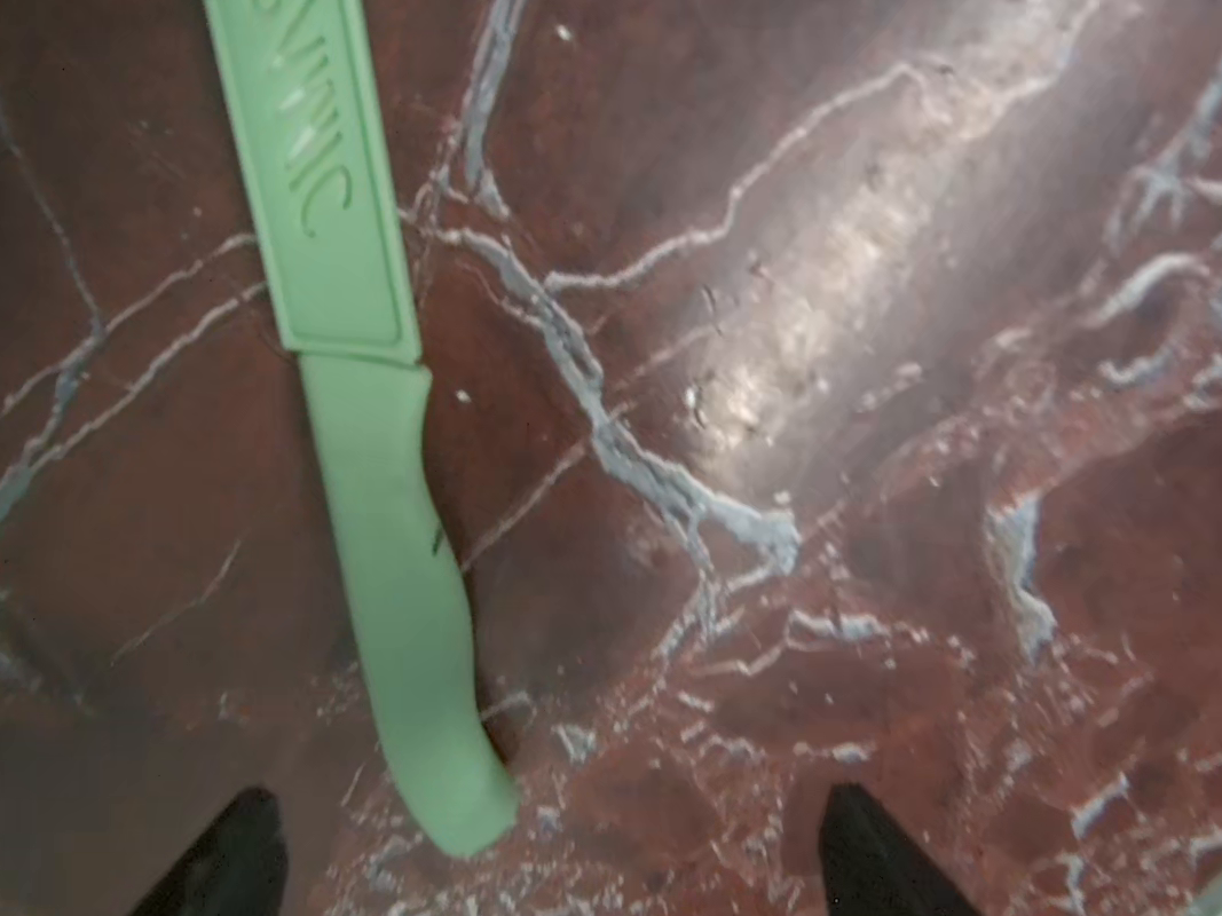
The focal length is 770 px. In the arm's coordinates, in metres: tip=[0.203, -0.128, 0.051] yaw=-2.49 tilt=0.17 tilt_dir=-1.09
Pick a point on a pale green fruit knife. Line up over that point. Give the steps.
Pale green fruit knife: at (357, 295)
Spot straight below the gripper: (540, 619)
Error right in the image: about -0.026 m
Error up in the image: about 0.055 m
Image right, in the arm's axes = (cos(yaw), sin(yaw)) = (cos(-2.49), sin(-2.49)) = (-0.795, -0.606)
Image up, in the arm's axes = (-sin(yaw), cos(yaw)) = (0.606, -0.795)
Move = error right * image right + error up * image up = -0.026 * (-0.795, -0.606) + 0.055 * (0.606, -0.795) = (0.054, -0.028) m
Target = tip + move = (0.203, -0.128) + (0.054, -0.028) = (0.257, -0.156) m
Distance to move = sqrt(0.054^2 + (-0.028)^2) = 0.061 m
Already lined up (within 0.02 m)? 0.061 >= 0.02, so no
